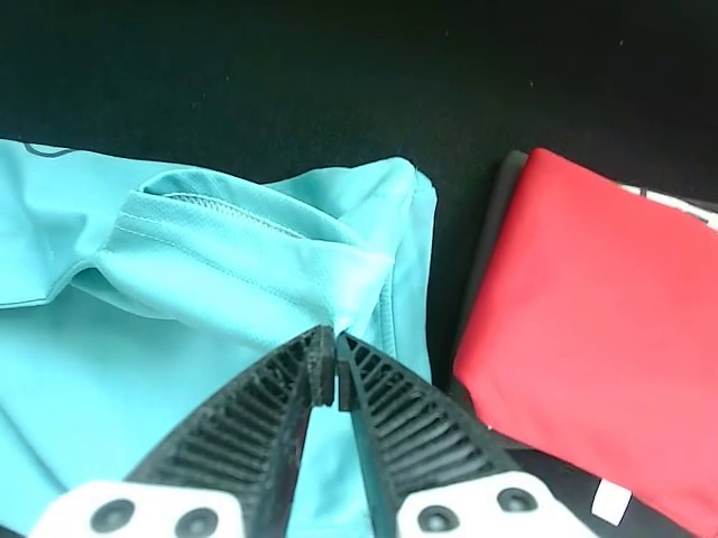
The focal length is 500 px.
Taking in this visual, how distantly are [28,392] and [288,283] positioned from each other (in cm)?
14.8

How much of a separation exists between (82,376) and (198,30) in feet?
0.618

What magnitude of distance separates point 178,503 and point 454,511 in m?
0.040

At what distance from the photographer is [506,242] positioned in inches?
9.39

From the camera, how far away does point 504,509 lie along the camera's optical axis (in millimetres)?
77

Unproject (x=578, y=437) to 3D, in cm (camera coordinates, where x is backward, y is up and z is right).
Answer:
(-21.8, -7.2, 8.8)

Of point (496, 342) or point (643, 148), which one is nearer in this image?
point (496, 342)

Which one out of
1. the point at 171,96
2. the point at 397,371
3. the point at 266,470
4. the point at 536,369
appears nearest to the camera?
the point at 266,470

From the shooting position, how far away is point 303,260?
162mm

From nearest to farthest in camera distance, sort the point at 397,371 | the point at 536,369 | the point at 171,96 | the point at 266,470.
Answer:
the point at 266,470 < the point at 397,371 < the point at 536,369 < the point at 171,96

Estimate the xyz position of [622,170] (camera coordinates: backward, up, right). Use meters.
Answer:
(-0.299, 0.058, 0.147)

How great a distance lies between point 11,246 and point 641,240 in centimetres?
28.7

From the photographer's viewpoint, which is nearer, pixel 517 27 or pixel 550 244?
pixel 550 244

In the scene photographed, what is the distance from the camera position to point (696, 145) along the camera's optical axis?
0.999 ft

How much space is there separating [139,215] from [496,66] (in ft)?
0.717

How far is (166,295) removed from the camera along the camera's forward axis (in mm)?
163

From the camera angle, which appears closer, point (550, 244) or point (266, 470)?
point (266, 470)

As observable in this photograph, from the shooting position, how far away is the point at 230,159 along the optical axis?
275mm

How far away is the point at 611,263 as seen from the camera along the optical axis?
23.5cm

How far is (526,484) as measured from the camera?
8.0 cm

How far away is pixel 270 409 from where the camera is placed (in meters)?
0.103

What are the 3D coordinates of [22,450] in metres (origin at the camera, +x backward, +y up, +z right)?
(-0.224, -0.080, -0.155)

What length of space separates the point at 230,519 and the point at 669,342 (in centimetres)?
22.4
